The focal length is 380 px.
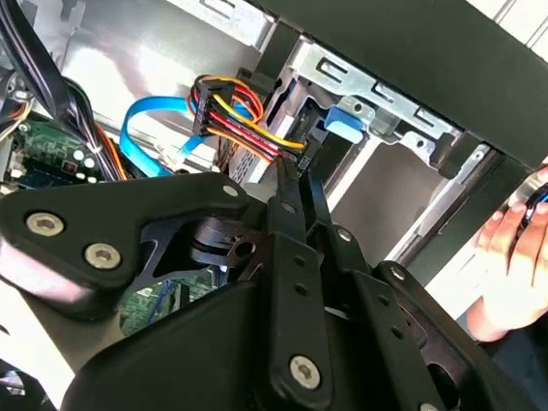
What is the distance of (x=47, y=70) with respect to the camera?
0.571 ft

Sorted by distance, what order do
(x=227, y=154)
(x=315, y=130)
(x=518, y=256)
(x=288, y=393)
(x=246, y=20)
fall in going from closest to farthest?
(x=288, y=393), (x=246, y=20), (x=315, y=130), (x=227, y=154), (x=518, y=256)

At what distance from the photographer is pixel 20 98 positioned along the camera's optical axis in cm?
24.6

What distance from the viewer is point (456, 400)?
0.096m

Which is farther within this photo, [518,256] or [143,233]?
[518,256]

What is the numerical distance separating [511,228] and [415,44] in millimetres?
317

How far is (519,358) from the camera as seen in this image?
55.9 cm

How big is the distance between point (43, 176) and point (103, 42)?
114 mm

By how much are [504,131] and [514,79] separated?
0.021m

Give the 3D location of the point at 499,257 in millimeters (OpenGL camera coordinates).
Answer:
(229, -53, -391)

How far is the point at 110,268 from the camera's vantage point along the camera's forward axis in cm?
7.0

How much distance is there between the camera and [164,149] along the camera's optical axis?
0.269 meters

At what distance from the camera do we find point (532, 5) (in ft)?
1.004

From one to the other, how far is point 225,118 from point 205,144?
140 millimetres

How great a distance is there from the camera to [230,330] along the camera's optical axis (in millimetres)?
76

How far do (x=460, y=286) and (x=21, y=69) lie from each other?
471 millimetres

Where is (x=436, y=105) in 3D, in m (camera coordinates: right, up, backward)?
(0.063, 0.039, -0.151)

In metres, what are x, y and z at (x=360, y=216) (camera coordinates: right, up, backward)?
(0.062, -0.008, -0.277)

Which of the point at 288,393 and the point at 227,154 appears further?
the point at 227,154

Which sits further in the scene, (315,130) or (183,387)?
(315,130)

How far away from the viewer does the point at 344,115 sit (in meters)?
0.166

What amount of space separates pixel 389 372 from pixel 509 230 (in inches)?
14.73

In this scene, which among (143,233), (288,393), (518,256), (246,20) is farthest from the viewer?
(518,256)
